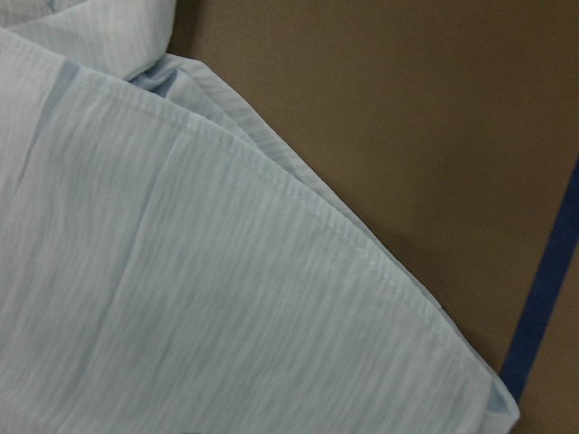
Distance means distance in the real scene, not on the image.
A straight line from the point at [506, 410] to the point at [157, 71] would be 7.7 inches long.
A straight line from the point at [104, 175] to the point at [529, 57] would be 7.2 inches long.
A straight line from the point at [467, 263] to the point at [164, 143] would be 5.3 inches long.
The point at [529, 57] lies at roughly 6.4 inches from the camera.
